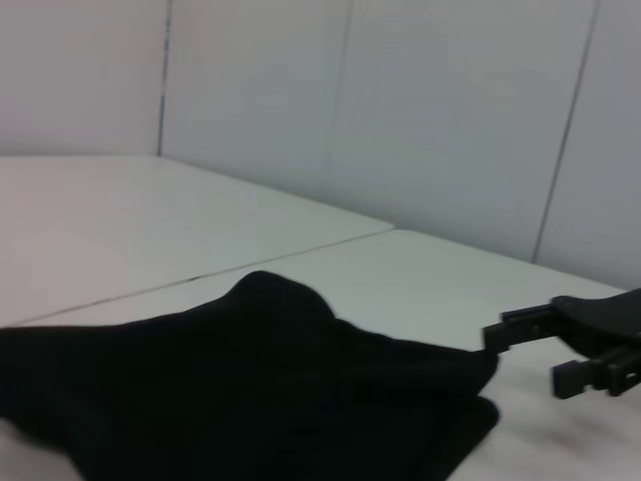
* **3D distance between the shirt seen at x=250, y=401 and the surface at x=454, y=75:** 676 millimeters
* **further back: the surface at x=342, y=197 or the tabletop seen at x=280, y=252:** the surface at x=342, y=197
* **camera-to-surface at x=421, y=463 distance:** 353 millimeters
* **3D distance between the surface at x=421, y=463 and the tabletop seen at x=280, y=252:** 411 millimeters
